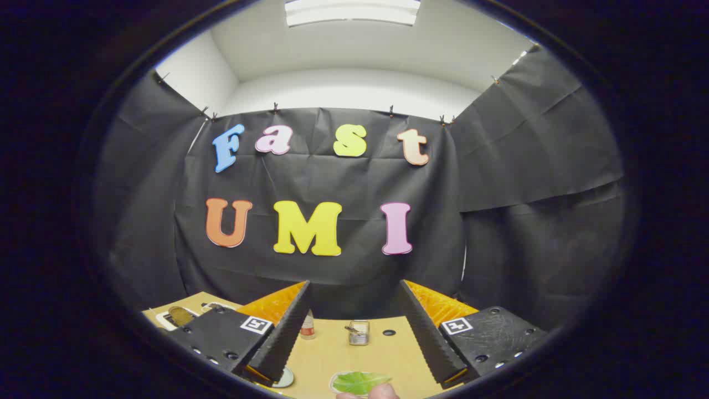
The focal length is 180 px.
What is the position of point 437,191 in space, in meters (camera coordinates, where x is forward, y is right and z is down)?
(0.970, 0.451, -0.081)

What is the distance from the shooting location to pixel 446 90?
117.3 centimetres

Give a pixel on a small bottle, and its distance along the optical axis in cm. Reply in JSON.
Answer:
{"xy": [308, 327], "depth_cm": 46.4}

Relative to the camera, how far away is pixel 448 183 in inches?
38.25

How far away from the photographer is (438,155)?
100.4cm

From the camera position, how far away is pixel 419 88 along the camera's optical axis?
115.7cm

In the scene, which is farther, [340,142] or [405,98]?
[405,98]

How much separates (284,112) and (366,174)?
775mm

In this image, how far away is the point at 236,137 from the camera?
0.902m

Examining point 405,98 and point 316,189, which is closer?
point 316,189

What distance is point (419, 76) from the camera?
114.6cm

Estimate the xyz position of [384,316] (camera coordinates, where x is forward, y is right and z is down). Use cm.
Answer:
(82.1, 14.3, 74.7)

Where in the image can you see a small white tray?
(334, 381)

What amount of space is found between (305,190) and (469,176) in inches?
36.72

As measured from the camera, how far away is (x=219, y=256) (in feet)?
2.438

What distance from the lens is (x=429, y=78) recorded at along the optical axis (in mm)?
1144

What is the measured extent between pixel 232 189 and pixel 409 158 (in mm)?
1069

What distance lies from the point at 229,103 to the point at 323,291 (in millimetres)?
1830

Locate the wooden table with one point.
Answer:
(338, 349)

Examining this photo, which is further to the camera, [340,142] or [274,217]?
[340,142]
